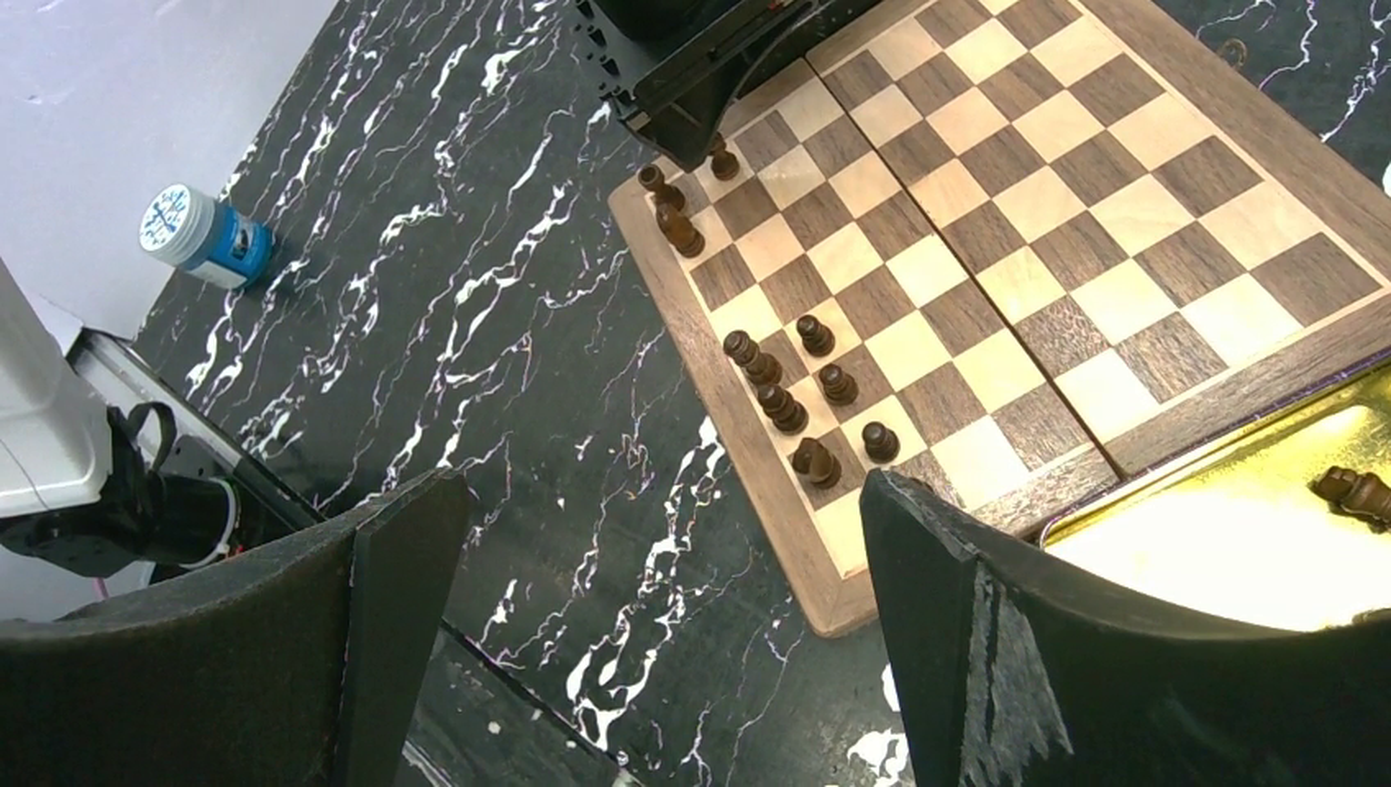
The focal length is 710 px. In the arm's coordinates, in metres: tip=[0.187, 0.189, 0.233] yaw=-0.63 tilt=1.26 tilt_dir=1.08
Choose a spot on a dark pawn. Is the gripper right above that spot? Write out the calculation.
Dark pawn: pixel (819, 340)
Going straight down, the gripper lands at: (867, 583)
Error right in the image ≈ -0.004 m
Error up in the image ≈ 0.111 m
Image right, in the arm's axes = (cos(yaw), sin(yaw)) = (cos(-0.63), sin(-0.63)) = (0.808, -0.589)
Image up, in the arm's axes = (-sin(yaw), cos(yaw)) = (0.589, 0.808)
Move = error right × image right + error up × image up = -0.004 × (0.808, -0.589) + 0.111 × (0.589, 0.808) = (0.062, 0.092) m
Target = tip + move = (0.187, 0.189) + (0.062, 0.092) = (0.249, 0.281) m
Length of the move = √(0.062² + 0.092²) = 0.111 m
Lined up (within 0.02 m)? 0.111 ≥ 0.02, so no
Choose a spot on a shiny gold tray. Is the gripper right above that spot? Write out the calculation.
Shiny gold tray: pixel (1219, 536)
Going straight down, the gripper lands at: (867, 583)
Error right in the image ≈ 0.144 m
Error up in the image ≈ 0.010 m
Image right, in the arm's axes = (cos(yaw), sin(yaw)) = (cos(-0.63), sin(-0.63)) = (0.808, -0.589)
Image up, in the arm's axes = (-sin(yaw), cos(yaw)) = (0.589, 0.808)
Move = error right × image right + error up × image up = 0.144 × (0.808, -0.589) + 0.010 × (0.589, 0.808) = (0.122, -0.077) m
Target = tip + move = (0.187, 0.189) + (0.122, -0.077) = (0.309, 0.112) m
Length of the move = √(0.122² + (-0.077)²) = 0.144 m
Lined up (within 0.02 m)? 0.144 ≥ 0.02, so no
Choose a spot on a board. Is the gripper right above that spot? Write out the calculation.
Board: pixel (827, 250)
Going straight down, the gripper lands at: (867, 583)
Error right in the image ≈ 0.002 m
Error up in the image ≈ 0.166 m
Image right, in the arm's axes = (cos(yaw), sin(yaw)) = (cos(-0.63), sin(-0.63)) = (0.808, -0.589)
Image up, in the arm's axes = (-sin(yaw), cos(yaw)) = (0.589, 0.808)
Move = error right × image right + error up × image up = 0.002 × (0.808, -0.589) + 0.166 × (0.589, 0.808) = (0.099, 0.133) m
Target = tip + move = (0.187, 0.189) + (0.099, 0.133) = (0.286, 0.322) m
Length of the move = √(0.099² + 0.133²) = 0.166 m
Lined up (within 0.02 m)? 0.166 ≥ 0.02, so no
